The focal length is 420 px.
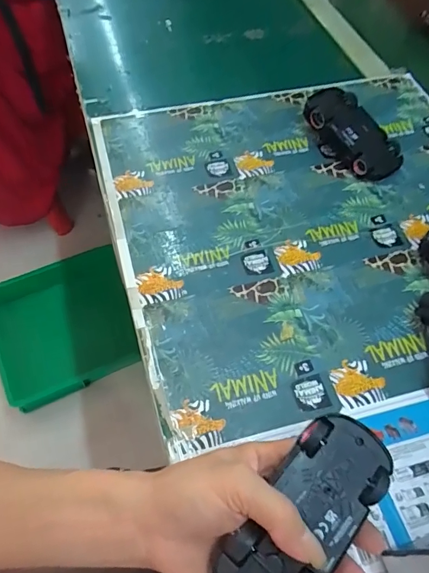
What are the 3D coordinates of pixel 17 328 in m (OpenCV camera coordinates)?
(-0.572, 0.121, 1.188)

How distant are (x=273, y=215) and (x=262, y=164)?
0.080 metres

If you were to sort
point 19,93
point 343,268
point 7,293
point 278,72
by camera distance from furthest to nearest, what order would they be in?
point 7,293
point 19,93
point 278,72
point 343,268

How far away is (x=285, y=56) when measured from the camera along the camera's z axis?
0.715 metres

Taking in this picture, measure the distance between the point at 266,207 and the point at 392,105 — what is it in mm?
256

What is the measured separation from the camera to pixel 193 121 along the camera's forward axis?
54.0 centimetres

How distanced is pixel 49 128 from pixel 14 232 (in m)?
0.347

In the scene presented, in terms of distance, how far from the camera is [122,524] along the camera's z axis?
0.842ft

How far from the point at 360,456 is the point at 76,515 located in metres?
0.190

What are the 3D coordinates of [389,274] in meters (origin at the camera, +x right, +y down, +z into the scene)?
(0.176, -0.011, 0.429)

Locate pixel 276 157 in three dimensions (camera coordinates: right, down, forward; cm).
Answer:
(7.4, -15.5, 51.3)

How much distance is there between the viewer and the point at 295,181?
49.1 centimetres

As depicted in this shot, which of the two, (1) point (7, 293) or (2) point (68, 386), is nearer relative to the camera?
(2) point (68, 386)

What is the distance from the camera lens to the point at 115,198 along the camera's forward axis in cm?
46.5

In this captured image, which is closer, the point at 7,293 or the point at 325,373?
the point at 325,373

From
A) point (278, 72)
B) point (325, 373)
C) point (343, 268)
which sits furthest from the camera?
point (278, 72)

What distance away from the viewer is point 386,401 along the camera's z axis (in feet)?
1.176

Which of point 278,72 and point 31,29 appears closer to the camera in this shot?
point 278,72

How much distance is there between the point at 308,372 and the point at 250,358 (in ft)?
0.170

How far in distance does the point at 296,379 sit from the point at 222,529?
0.155 m

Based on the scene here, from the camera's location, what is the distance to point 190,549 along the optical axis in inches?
9.80

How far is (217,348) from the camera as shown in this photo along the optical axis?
14.71 inches

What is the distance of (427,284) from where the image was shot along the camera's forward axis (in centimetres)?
42.8
